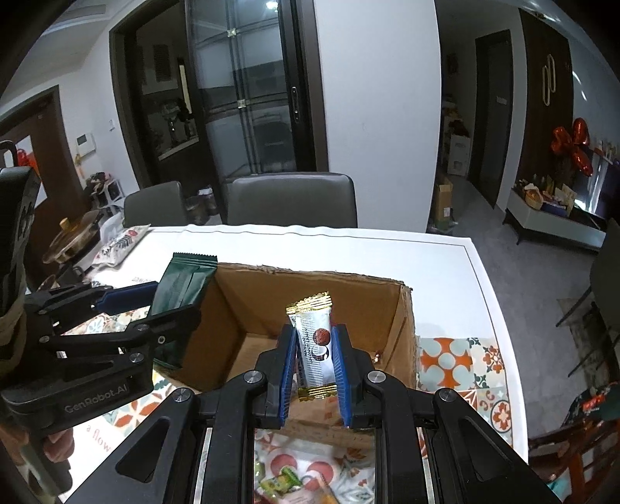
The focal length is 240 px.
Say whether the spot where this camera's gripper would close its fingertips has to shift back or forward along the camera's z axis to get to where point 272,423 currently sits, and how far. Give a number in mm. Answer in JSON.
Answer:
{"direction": "back", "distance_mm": 67}

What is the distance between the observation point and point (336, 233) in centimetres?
56.5

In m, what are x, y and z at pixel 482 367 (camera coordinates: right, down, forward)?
(0.257, 0.153, 0.273)

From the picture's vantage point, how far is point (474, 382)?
0.26 m

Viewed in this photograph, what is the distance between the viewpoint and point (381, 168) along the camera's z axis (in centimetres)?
116.4

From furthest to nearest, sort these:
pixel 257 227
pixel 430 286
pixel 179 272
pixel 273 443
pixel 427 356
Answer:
pixel 257 227, pixel 430 286, pixel 427 356, pixel 273 443, pixel 179 272

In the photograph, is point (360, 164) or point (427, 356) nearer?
point (427, 356)

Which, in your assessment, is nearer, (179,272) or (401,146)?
(179,272)

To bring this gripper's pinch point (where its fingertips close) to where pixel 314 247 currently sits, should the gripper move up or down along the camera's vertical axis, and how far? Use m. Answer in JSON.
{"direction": "up", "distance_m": 0.081}

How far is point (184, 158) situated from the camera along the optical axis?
6.370 feet

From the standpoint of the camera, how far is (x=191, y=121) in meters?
2.49

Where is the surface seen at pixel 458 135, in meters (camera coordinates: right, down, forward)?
(1.928, -1.753, 2.401)

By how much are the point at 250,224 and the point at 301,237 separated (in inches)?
7.36

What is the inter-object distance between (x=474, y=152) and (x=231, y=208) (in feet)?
10.49

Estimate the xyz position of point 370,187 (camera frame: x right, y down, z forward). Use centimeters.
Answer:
(31.7, -44.4, 125.0)

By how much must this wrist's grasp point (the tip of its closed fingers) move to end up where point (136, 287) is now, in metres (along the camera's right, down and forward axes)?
(-0.135, -0.021, 0.015)

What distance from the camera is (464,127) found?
7.976 ft

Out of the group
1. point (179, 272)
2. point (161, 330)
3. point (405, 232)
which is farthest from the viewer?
point (405, 232)

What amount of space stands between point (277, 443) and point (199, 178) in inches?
102.98

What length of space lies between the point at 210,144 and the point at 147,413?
5.137 ft

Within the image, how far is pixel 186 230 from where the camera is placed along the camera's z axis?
0.66 m

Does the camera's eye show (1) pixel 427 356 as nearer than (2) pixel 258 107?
Yes

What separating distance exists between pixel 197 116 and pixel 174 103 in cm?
166.2

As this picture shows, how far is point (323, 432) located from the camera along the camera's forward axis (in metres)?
0.15

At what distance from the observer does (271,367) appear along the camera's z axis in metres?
0.08

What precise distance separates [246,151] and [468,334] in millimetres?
1502

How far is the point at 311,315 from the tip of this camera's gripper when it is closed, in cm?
2.0
